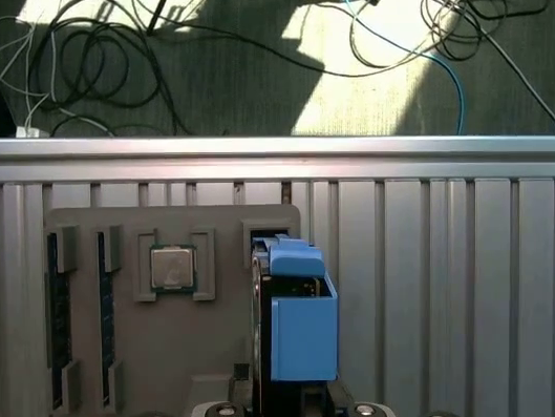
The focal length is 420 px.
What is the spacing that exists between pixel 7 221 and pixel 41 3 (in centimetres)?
110.6

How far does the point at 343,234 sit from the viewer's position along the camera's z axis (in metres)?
0.356

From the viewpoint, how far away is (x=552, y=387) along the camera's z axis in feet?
1.204

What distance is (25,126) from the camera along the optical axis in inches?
45.27

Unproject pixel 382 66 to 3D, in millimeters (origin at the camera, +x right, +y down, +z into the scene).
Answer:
(304, -410, 1221)

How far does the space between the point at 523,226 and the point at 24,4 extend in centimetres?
135.8

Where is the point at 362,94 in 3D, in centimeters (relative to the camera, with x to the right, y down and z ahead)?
(24.5, -33.0, 121.8)

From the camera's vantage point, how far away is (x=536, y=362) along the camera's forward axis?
1.201ft

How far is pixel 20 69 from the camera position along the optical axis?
1.154 m

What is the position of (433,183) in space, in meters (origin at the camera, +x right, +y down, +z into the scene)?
(0.134, -0.021, 0.361)

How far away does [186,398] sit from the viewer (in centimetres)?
33.9

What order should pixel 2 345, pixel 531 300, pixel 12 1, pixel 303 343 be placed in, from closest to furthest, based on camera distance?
1. pixel 303 343
2. pixel 2 345
3. pixel 531 300
4. pixel 12 1

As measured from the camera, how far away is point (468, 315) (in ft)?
1.190

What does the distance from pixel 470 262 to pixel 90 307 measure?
323 millimetres

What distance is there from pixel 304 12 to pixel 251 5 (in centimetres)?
15.4

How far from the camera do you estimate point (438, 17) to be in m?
1.229

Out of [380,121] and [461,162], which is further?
[380,121]

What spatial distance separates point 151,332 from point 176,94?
963mm

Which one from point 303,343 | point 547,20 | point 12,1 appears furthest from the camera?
point 547,20

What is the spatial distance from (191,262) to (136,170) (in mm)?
91

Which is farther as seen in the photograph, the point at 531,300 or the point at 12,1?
the point at 12,1

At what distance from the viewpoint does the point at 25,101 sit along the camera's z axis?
3.783ft

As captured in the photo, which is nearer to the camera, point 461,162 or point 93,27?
point 461,162
